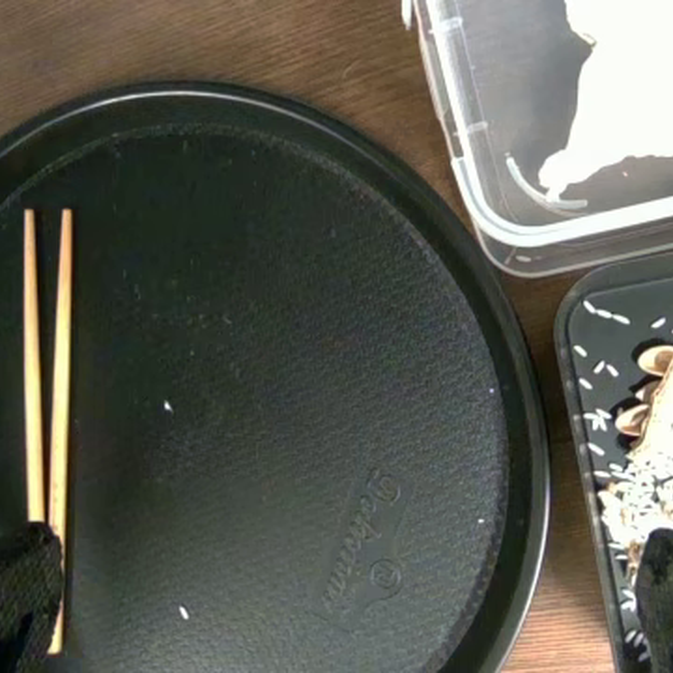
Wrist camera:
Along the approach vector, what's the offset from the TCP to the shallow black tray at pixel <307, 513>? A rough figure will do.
16 cm
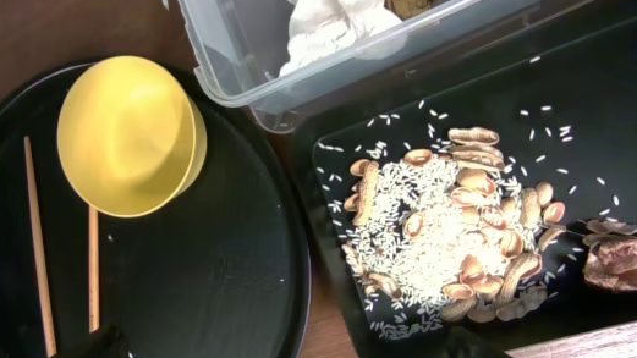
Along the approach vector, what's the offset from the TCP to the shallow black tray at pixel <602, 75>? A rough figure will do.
20 cm
